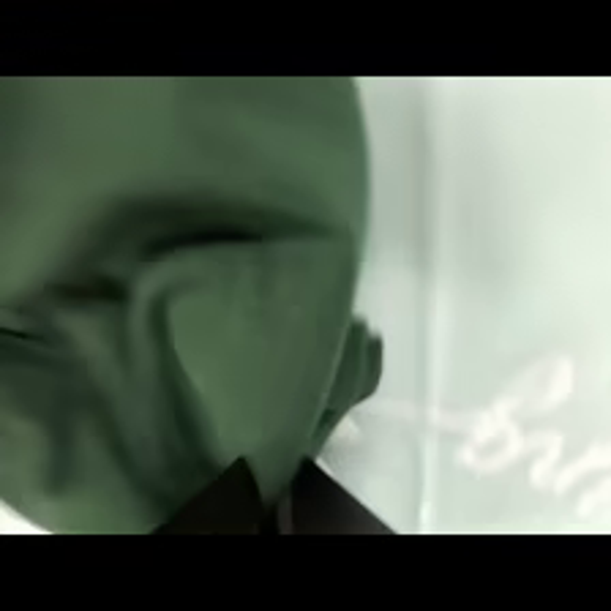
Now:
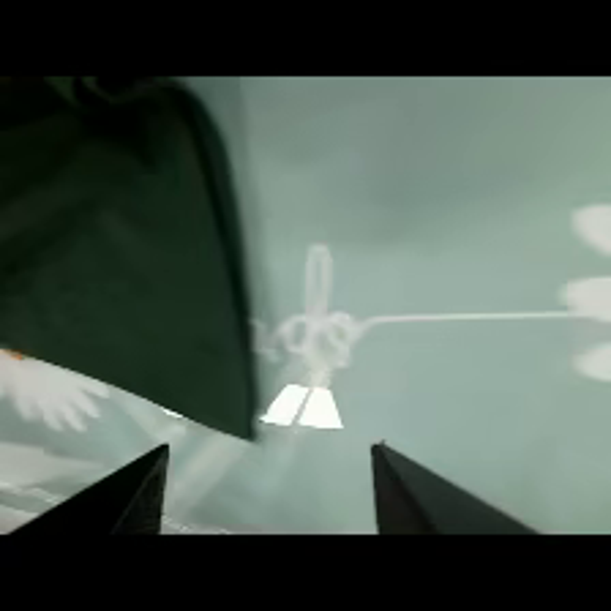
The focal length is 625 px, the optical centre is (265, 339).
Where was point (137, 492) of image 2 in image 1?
on the gripper
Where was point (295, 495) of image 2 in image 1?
out of view
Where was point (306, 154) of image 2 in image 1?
out of view
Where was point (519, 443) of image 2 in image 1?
out of view
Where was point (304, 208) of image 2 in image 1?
out of view
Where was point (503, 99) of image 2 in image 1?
out of view
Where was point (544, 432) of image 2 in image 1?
out of view
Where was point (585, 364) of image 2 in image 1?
out of view
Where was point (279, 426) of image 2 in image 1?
out of view
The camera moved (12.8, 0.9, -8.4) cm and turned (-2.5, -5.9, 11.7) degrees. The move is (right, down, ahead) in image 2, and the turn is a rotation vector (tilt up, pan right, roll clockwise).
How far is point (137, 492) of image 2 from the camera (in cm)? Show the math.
Match in image 1: it moves with the camera, so can't triangulate
Depth ~ 15.7 cm
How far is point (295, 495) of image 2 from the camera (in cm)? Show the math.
Match in image 1: out of view, so can't triangulate
Depth ~ 28.4 cm
